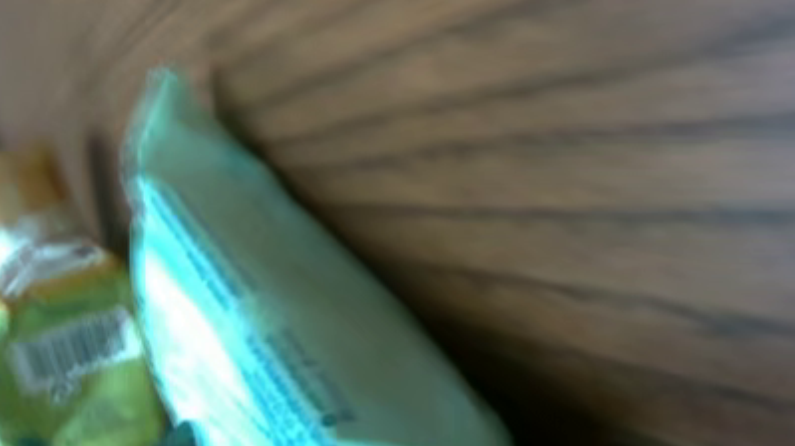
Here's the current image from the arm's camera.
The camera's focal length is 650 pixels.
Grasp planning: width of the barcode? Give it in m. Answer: 0.018
